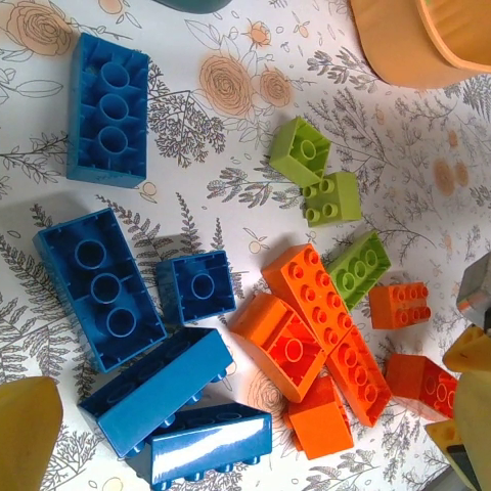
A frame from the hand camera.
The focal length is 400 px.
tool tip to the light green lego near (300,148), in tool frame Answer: 0.029 m right, 0.017 m up and 0.185 m forward.
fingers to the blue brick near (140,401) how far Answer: 0.087 m.
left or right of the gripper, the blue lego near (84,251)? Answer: Left.
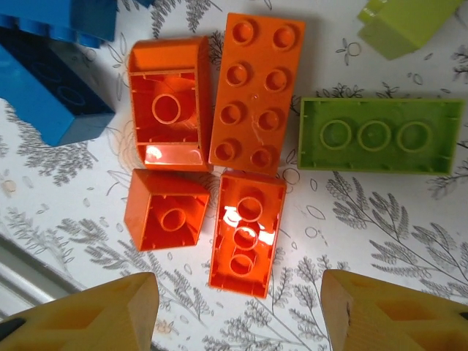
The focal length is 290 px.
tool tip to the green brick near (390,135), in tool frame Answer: 0.064 m right, 0.036 m up and 0.045 m forward.
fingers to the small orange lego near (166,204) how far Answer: 0.059 m.
